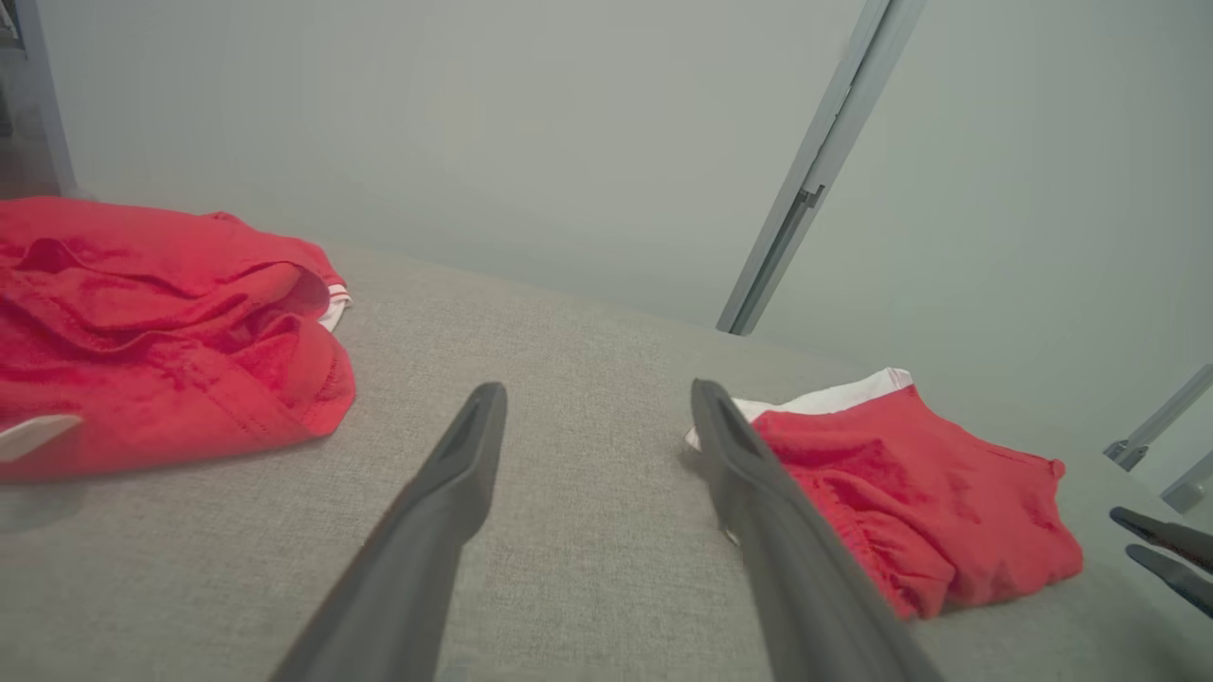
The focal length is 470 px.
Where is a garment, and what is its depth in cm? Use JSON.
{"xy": [936, 505], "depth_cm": 22.4}
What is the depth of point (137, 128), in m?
0.541
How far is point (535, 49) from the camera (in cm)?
54.9
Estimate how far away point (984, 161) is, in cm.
65.9
